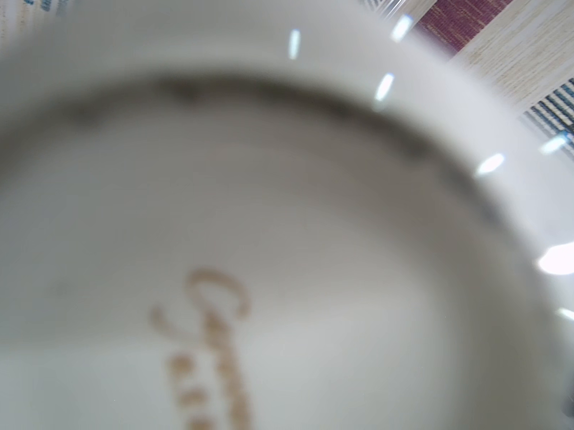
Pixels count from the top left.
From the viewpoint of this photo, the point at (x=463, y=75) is 0.605 meters away.
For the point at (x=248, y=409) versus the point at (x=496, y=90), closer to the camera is the point at (x=248, y=409).
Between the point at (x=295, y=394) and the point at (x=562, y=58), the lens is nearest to the point at (x=295, y=394).
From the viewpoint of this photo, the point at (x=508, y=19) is 0.551 meters away.
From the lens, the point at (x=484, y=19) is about 0.572 meters away.
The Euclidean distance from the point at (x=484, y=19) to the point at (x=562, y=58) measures 0.180 meters.
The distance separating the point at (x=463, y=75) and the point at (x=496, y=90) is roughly 0.080 meters.
